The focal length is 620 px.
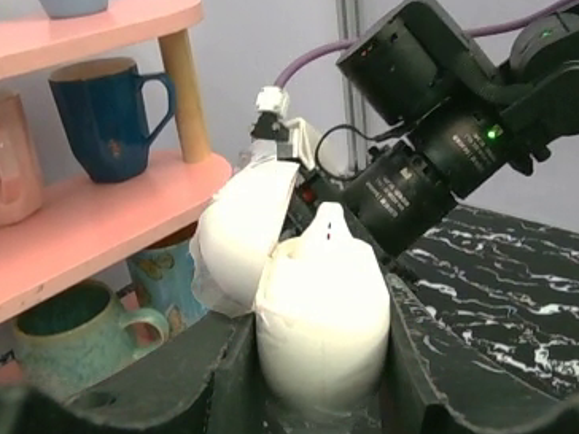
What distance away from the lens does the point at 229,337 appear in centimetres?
10.1

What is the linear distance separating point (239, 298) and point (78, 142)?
1.783ft

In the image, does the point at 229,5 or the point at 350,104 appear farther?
the point at 350,104

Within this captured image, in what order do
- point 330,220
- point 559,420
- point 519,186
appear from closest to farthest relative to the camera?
point 559,420 → point 330,220 → point 519,186

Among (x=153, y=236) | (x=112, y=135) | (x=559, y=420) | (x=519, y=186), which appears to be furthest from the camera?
(x=519, y=186)

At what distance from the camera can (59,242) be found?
1.759 feet

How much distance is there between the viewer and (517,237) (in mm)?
813

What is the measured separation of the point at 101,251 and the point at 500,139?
0.33 metres

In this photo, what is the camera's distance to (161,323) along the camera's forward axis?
0.59 meters

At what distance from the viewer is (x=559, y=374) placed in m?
0.59

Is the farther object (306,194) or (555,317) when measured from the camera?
(555,317)

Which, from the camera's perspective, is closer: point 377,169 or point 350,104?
point 377,169

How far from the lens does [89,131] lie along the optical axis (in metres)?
0.60

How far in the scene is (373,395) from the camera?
103mm

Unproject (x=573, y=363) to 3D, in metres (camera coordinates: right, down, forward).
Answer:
(0.282, 0.145, 0.597)

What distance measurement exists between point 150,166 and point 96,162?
0.204ft

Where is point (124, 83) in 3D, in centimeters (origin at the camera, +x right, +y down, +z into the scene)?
(-15.4, -12.6, 59.1)

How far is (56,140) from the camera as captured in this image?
2.329 ft

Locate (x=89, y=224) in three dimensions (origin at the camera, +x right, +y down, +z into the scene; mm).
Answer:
(-175, 7, 557)

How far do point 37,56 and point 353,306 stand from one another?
398 mm

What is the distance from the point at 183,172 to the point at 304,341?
1.819ft

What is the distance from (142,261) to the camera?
615mm

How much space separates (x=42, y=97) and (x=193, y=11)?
0.25m
